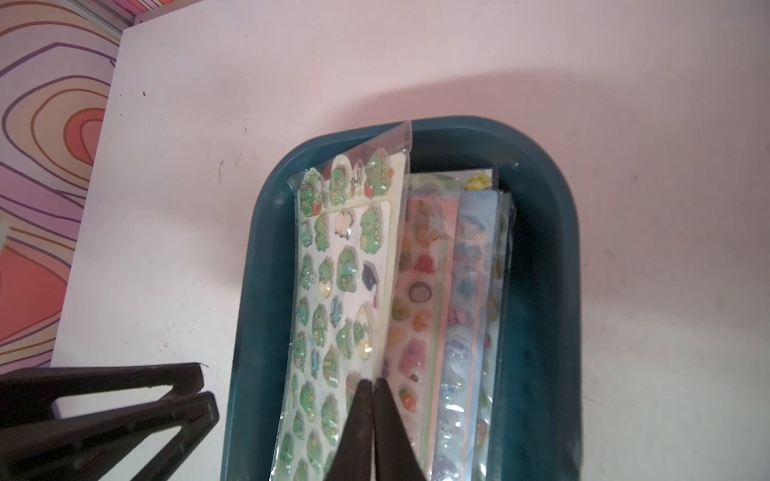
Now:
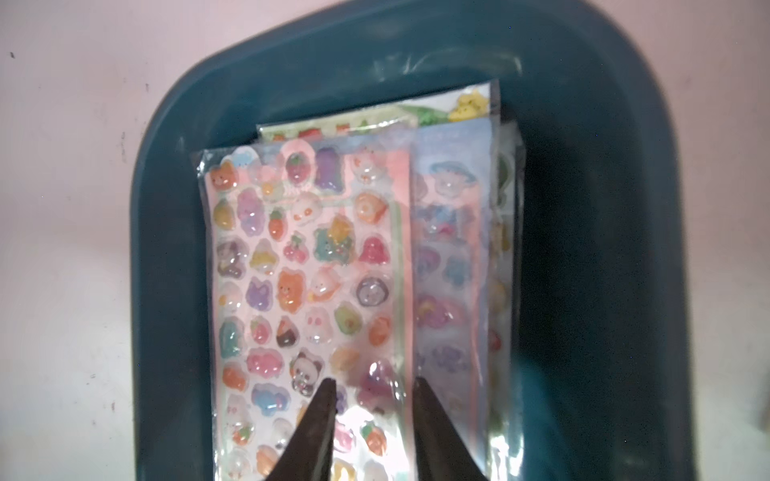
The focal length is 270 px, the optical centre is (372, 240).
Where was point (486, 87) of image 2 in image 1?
[490, 170]
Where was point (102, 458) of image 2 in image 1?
hidden
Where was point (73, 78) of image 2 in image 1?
[189, 115]
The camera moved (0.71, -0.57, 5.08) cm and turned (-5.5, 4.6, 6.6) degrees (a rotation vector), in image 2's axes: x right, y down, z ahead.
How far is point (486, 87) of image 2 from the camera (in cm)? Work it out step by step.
In image 1: (490, 170)
Lens distortion: small, but non-square pixels can throw off triangulation
Depth ≈ 9.2 cm
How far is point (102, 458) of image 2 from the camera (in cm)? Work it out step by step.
In image 1: hidden, so can't triangulate
Depth ≈ 23.3 cm
